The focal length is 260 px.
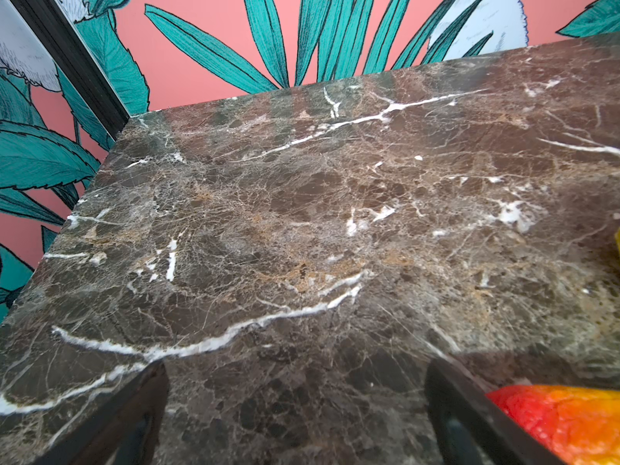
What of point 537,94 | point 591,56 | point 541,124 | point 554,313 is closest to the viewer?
point 554,313

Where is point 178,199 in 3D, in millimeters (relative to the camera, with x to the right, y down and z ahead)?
(-130, -31, 250)

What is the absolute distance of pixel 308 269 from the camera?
0.624ft

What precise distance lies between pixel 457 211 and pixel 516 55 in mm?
267

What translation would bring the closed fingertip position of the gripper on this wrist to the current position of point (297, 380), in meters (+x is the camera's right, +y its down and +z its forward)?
(-0.001, 0.030, 0.055)

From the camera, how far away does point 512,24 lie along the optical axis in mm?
351

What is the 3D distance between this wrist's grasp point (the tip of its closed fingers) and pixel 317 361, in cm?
6.4

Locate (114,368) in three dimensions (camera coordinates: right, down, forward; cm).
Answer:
(-12.6, 8.1, 16.4)

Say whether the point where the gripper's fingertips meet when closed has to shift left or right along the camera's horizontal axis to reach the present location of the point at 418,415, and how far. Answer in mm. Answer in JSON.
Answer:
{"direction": "right", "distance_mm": 60}

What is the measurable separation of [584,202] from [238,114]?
33.9 centimetres

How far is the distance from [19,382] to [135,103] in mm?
358

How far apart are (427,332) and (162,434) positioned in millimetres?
157

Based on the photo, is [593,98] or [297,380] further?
[593,98]

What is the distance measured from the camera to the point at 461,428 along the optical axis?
0.284ft

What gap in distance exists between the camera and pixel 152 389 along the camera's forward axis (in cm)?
8.2

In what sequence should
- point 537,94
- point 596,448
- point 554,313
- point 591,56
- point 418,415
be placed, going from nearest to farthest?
point 596,448, point 418,415, point 554,313, point 537,94, point 591,56

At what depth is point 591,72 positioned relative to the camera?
289mm

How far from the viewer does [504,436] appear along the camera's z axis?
67 mm

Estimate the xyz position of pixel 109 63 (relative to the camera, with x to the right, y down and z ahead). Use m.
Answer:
(-0.277, -0.219, 0.340)

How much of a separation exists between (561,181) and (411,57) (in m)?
0.256

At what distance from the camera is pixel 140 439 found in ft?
0.259

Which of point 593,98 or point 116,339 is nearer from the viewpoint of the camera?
point 116,339

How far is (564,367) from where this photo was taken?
142mm

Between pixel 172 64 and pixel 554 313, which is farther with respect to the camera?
pixel 172 64

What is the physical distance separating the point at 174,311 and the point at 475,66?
409mm

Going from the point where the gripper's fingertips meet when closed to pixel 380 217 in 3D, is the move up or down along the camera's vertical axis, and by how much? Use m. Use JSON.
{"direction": "up", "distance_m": 0.060}

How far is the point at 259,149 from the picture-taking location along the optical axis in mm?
279
